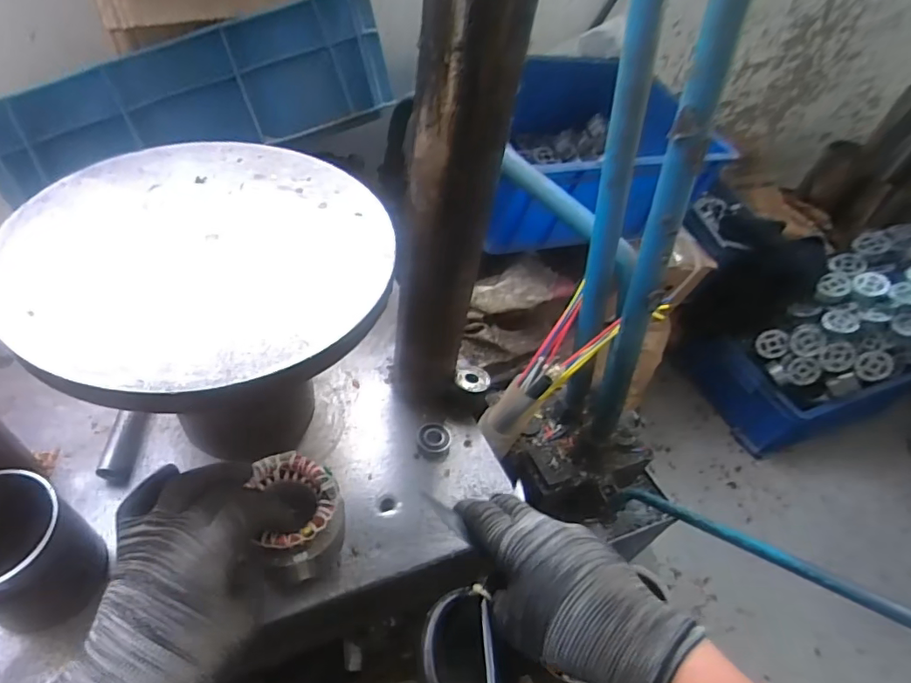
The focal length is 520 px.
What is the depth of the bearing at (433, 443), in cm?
51.6
